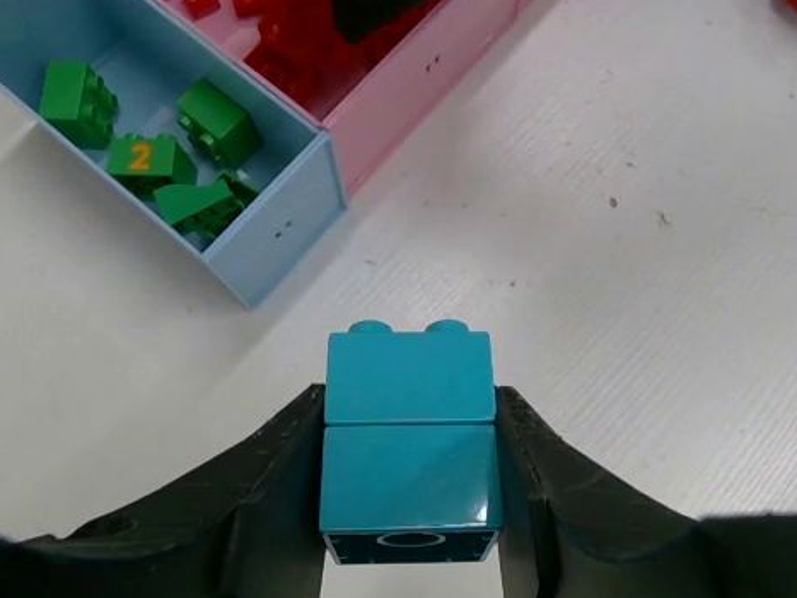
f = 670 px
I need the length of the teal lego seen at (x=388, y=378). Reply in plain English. End to end, the teal lego seen at (x=388, y=378) spans about 1.2 in.
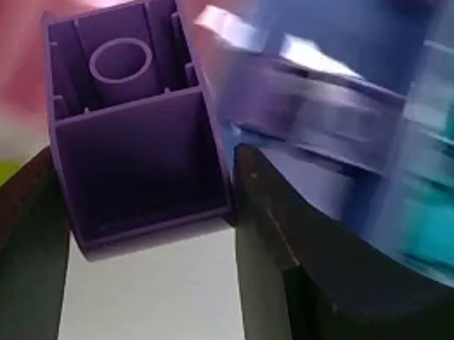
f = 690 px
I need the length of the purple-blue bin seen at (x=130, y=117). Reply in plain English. End to end, the purple-blue bin seen at (x=130, y=117) spans about 2.0 in.
